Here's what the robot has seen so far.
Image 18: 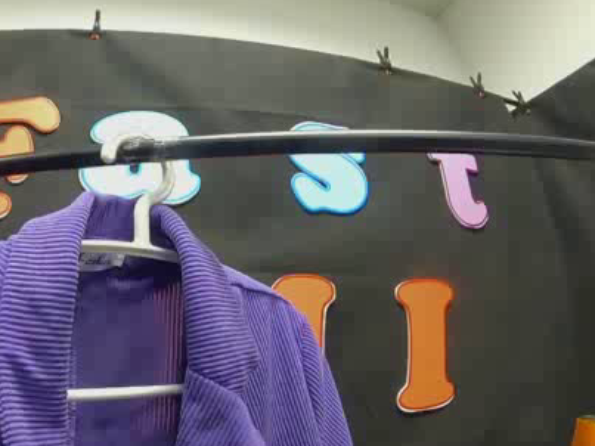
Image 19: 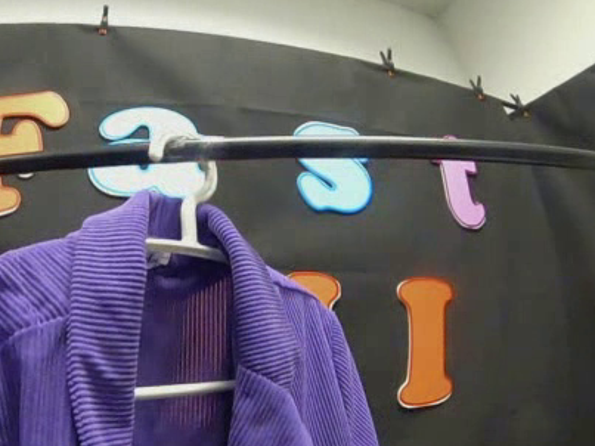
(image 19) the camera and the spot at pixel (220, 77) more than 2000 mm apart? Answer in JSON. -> {"value": false}
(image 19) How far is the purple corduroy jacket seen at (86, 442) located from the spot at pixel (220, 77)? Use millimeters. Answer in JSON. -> {"value_mm": 1000}
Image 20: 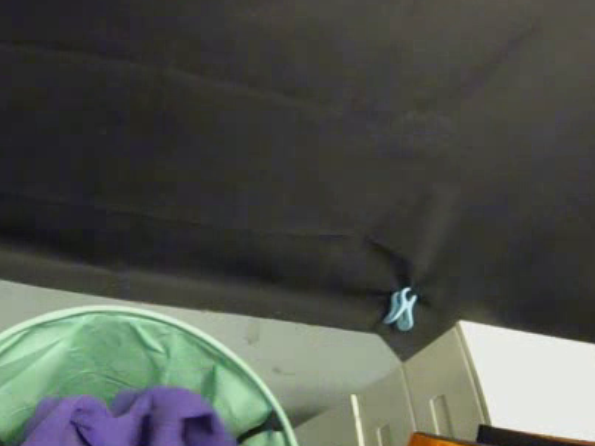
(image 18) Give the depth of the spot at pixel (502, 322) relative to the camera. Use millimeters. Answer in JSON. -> {"value_mm": 919}
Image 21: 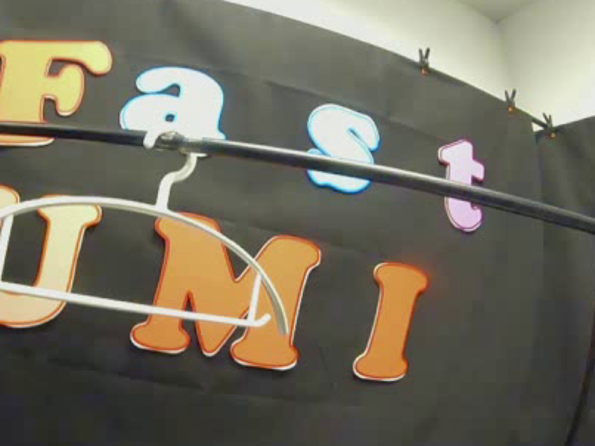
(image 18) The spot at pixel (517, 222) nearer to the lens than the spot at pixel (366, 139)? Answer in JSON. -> {"value": false}
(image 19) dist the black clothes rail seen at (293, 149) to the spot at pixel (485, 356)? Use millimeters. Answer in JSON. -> {"value_mm": 812}
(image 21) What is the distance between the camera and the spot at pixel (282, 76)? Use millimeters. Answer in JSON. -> {"value_mm": 1107}
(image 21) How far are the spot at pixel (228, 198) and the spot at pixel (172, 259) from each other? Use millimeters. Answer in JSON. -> {"value_mm": 184}
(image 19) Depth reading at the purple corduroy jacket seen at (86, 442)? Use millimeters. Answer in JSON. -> {"value_mm": 163}
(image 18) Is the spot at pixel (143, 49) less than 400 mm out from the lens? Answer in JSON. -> {"value": false}
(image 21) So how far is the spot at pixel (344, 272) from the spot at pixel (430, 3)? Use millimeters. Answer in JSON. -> {"value_mm": 1563}
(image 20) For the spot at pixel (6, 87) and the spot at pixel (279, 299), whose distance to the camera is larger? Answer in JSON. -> {"value": "spot at pixel (279, 299)"}
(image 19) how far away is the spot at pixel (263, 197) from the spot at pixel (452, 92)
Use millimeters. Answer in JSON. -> {"value_mm": 663}
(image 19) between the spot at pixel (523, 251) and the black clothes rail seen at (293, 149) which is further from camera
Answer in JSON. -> {"value": "spot at pixel (523, 251)"}
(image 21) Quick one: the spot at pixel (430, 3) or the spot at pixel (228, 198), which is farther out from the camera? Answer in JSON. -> {"value": "spot at pixel (430, 3)"}
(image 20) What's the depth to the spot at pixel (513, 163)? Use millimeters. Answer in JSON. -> {"value_mm": 841}
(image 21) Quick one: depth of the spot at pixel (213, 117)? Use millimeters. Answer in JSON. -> {"value_mm": 1003}
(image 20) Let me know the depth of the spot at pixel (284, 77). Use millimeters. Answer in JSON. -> {"value_mm": 665}
